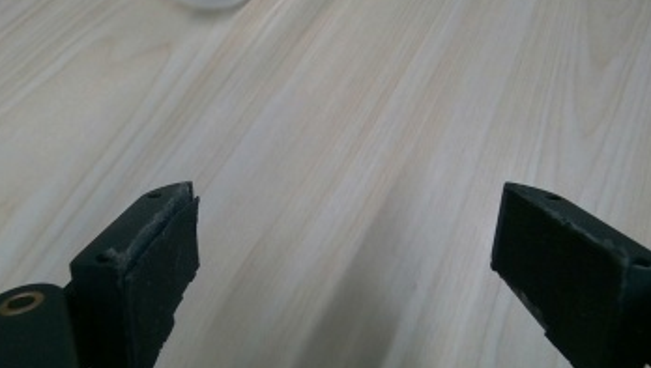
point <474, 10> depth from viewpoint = 19.5 cm.
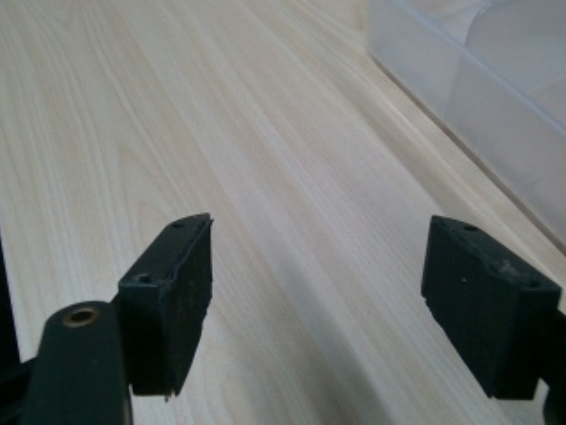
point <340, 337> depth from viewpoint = 14.9 cm.
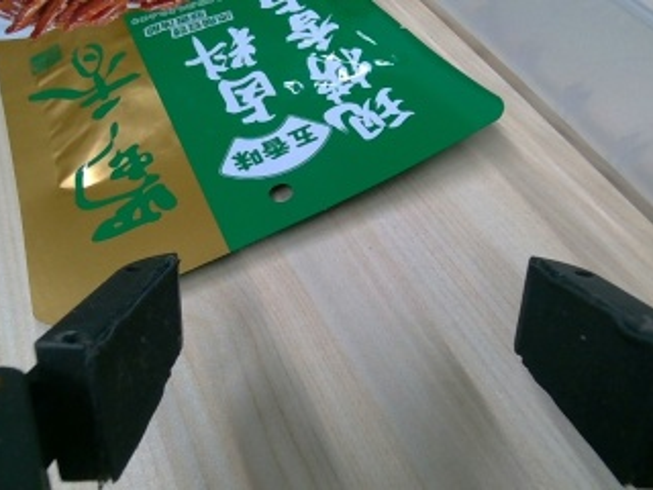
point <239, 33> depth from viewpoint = 17.8 cm.
